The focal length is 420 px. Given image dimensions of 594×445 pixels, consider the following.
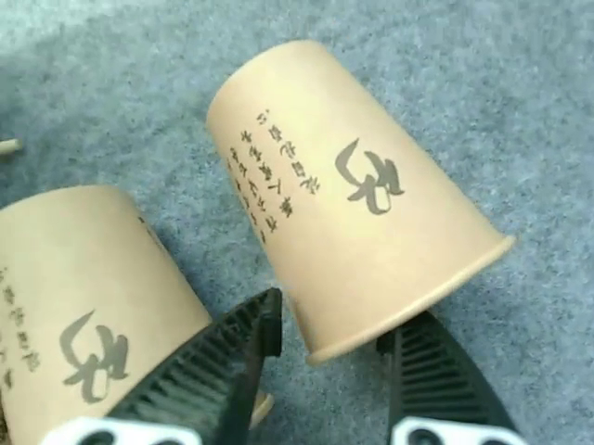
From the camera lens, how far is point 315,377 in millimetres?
169

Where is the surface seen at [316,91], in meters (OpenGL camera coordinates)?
(0.002, 0.040, -0.126)

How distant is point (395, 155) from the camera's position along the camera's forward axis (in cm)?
11.8

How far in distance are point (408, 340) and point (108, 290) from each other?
3.23 inches

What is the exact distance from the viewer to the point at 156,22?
0.598 ft

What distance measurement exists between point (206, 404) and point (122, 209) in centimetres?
7.9

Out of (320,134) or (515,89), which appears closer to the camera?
(320,134)

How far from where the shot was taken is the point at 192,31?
0.182 m

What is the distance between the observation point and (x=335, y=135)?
11.9 cm

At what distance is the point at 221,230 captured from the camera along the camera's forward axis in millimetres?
173

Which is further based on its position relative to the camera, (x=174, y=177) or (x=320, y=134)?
(x=174, y=177)

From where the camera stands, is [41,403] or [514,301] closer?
[41,403]

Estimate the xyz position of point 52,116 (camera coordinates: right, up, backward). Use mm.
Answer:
(-107, 45, -176)

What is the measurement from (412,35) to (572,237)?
0.364ft

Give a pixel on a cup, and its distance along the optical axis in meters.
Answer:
[357, 205], 0.112 meters

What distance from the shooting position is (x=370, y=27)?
0.185 metres

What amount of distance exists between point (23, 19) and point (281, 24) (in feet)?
0.369

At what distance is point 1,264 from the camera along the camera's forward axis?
0.379 feet
